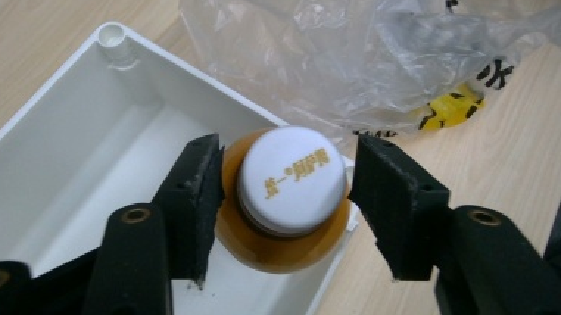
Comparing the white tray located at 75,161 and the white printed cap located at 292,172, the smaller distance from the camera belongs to the white printed cap.
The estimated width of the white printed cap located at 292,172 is 2.7 centimeters.
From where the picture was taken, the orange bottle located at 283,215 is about 8.2 centimeters away.
